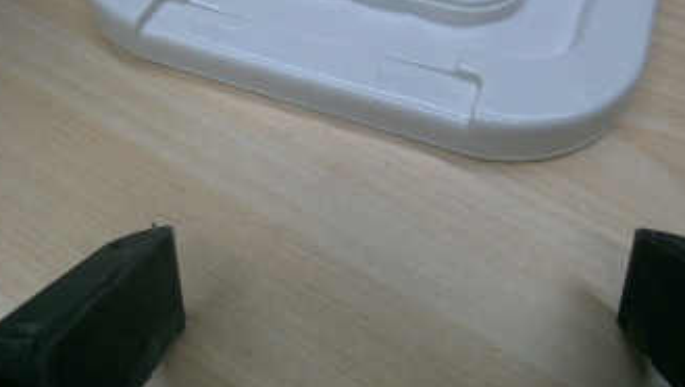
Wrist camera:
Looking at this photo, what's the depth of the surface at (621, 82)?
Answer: 10.9 cm
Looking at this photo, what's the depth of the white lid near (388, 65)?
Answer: 11.7 cm
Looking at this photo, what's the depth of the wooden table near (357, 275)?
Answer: 10.0 cm
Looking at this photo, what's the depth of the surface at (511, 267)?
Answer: 10.0 cm
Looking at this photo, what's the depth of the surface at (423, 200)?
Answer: 10.9 cm
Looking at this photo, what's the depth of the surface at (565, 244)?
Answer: 10.2 cm
